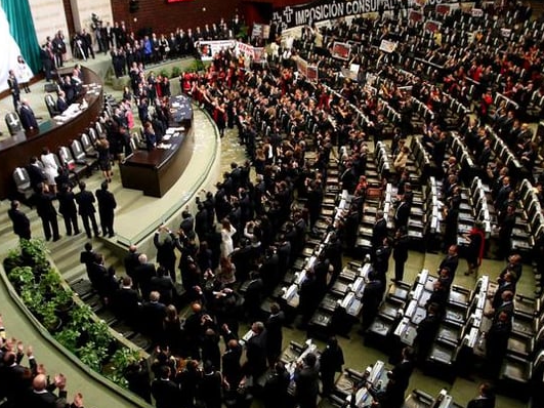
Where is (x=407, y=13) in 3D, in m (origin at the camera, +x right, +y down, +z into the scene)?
(7.71, -10.85, 27.57)

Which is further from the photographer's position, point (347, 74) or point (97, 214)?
point (347, 74)

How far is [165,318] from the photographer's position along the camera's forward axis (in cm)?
767

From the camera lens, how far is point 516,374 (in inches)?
289

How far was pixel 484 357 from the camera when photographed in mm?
7697

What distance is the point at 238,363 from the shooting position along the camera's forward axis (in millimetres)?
7047

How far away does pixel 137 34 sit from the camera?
2524cm

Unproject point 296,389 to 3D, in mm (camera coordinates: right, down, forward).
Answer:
(333, 2500, 6772)

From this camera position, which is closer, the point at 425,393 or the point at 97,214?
the point at 425,393

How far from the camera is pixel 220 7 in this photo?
2867cm

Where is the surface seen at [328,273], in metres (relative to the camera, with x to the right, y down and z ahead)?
(1.07, 1.30, 9.37)

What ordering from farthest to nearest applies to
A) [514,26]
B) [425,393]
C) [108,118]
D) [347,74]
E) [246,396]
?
[514,26] > [347,74] > [108,118] > [425,393] > [246,396]

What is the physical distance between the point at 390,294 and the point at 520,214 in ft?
14.0

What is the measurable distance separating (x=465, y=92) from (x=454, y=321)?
12.5 metres

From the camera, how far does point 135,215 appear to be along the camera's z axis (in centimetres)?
1190

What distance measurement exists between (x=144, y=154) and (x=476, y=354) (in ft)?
30.2

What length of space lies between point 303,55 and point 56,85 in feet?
38.6

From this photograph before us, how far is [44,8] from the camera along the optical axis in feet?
67.2

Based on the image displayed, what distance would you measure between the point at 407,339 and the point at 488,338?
1230 mm

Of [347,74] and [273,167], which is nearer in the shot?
[273,167]

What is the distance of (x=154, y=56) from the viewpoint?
2403 centimetres

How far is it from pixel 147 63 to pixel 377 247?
17.7 m

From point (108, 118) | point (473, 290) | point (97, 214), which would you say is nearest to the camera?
point (473, 290)
